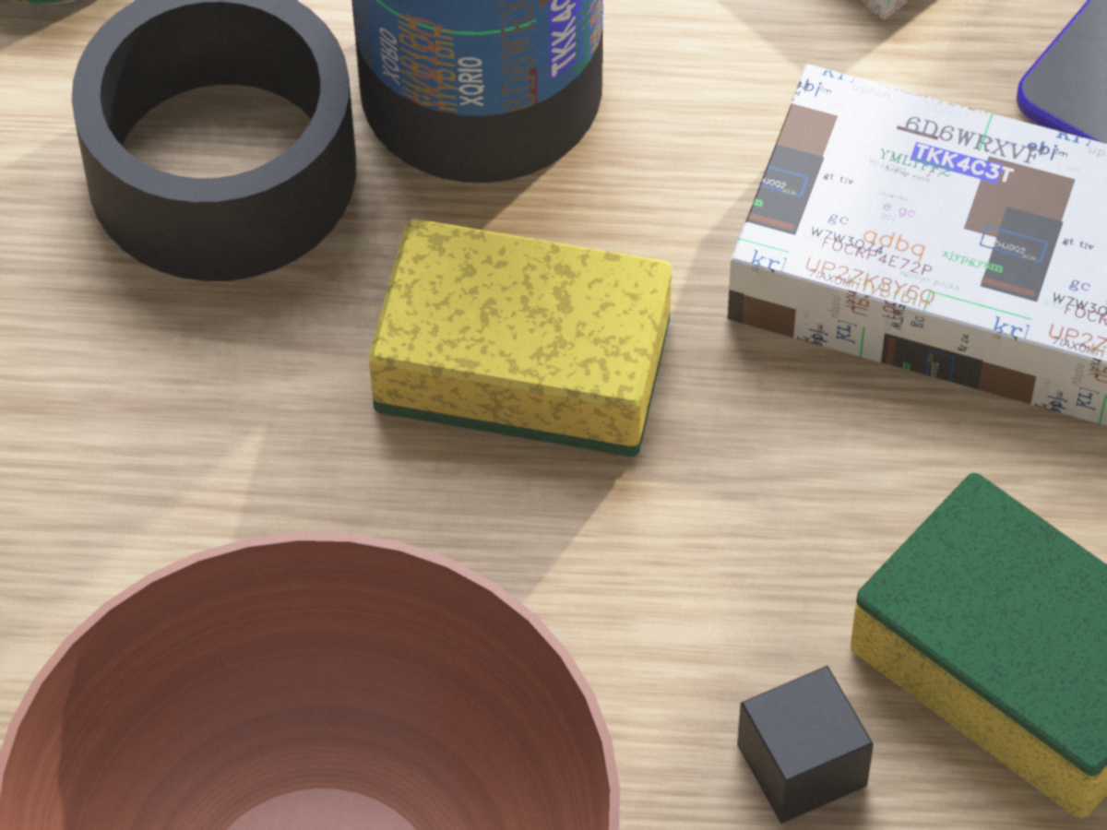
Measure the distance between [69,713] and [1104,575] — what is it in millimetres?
330

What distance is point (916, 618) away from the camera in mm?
1149

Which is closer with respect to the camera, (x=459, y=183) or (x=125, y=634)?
(x=125, y=634)

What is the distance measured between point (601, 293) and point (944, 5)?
19.9 centimetres

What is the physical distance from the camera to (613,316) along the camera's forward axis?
47.81 inches

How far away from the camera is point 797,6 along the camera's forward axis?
4.351ft

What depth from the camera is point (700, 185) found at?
128.4 centimetres

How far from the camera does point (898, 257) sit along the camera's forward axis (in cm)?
122.1

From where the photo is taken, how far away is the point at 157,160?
4.237 ft

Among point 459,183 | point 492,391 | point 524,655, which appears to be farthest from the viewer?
point 459,183

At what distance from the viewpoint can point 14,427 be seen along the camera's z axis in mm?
1233

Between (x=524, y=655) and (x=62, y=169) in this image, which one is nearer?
(x=524, y=655)

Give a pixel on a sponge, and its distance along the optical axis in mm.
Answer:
(521,337), 1210 mm

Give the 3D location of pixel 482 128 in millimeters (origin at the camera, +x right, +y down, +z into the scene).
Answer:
(-24, -99, 1258)

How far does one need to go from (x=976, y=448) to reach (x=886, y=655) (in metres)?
0.095

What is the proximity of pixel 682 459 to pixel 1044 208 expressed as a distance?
150 mm

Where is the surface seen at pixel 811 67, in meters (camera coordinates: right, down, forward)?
(0.090, -0.121, 1.264)

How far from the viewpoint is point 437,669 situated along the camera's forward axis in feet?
3.758
